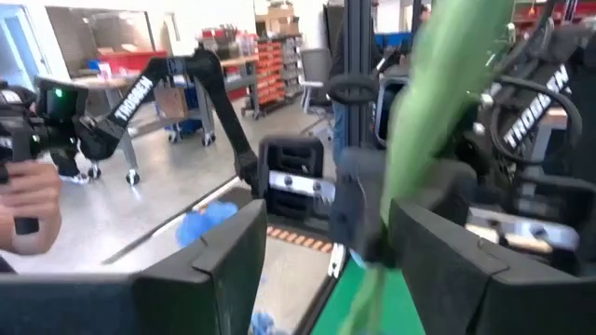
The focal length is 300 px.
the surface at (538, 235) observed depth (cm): 15
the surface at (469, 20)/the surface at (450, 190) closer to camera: surface at (469, 20)
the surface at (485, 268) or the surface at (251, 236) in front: surface at (485, 268)
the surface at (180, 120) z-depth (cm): 360
